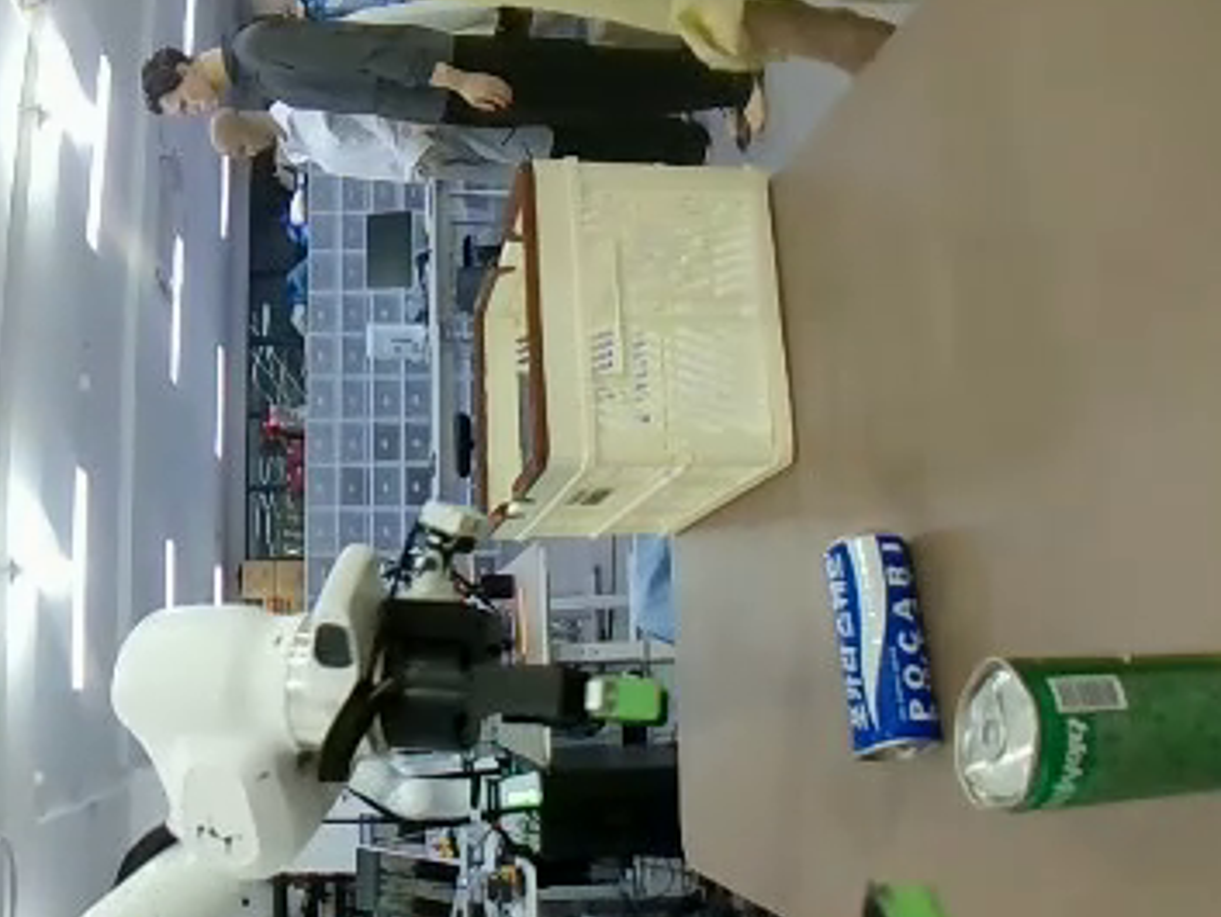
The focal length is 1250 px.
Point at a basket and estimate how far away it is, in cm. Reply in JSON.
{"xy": [634, 403], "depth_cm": 88.9}
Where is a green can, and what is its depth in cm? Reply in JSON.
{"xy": [1060, 731], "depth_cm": 35.8}
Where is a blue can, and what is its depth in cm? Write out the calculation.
Location: (866, 565)
Edge pixels: (866, 534), (899, 757)
Size in the image = √((899 - 866)² + (757 - 534)²) = 225 px
Real size ≈ 12.9 cm
Depth = focal length · real size / size in the image = 1250 · 12.9 / 225 = 71.7 cm
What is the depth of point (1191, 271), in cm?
43.1
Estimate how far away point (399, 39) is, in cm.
265.4
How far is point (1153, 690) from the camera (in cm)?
36.7
